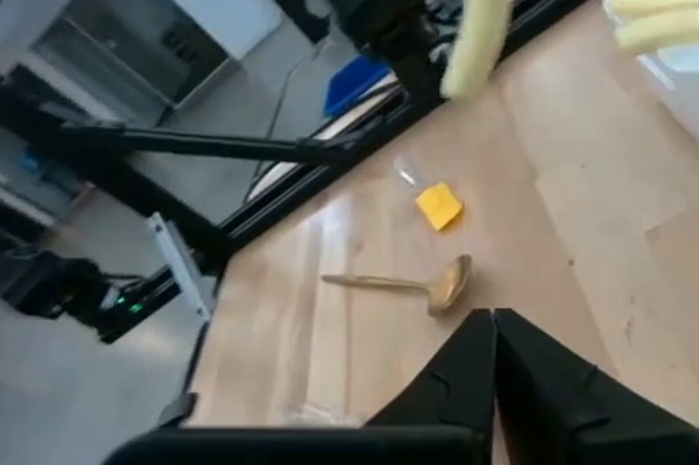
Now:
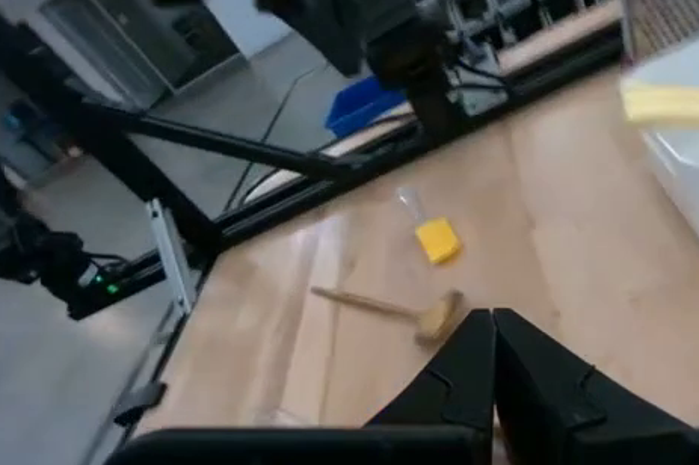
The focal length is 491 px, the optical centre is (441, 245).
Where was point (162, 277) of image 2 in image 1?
[178, 289]
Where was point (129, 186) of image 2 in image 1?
[129, 205]
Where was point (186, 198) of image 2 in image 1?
[187, 207]
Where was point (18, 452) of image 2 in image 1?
out of view
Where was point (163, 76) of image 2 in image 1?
[161, 93]
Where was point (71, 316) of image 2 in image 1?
[103, 340]
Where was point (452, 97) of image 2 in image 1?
[434, 56]
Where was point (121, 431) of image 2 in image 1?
hidden
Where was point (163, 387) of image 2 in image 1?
[194, 397]
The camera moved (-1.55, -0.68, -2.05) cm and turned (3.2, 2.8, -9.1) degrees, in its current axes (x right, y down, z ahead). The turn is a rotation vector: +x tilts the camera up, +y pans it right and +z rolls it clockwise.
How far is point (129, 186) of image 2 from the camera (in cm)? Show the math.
Same point in image 1: (129, 205)
Lens distortion: small
Corrected for the turn = (129, 205) rotated by (-3.2, -2.8, 9.1) degrees = (105, 180)
Disparity in x = 105 - 129 = -24 px
Pixels from centre = 105 - 441 = -336 px
Depth = (focal length * move right - pixels from centre * move ahead) / disparity = (491 * (-1.55) - (-336) * (-2.05)) / (-24) = (-761.05 - 688.8) / (-24) = -1449.85 / (-24) = 60.4 cm
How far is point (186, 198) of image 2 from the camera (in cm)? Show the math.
Same point in image 1: (187, 207)
Lens distortion: small
Corrected for the turn = (187, 207) rotated by (-3.2, -2.8, 9.1) degrees = (165, 191)
Disparity in x = 165 - 186 = -21 px
Pixels from centre = 165 - 441 = -276 px
Depth = (focal length * move right - pixels from centre * move ahead) / disparity = (491 * (-1.55) - (-276) * (-2.05)) / (-21) = (-761.05 - 565.8) / (-21) = -1326.85 / (-21) = 63.2 cm
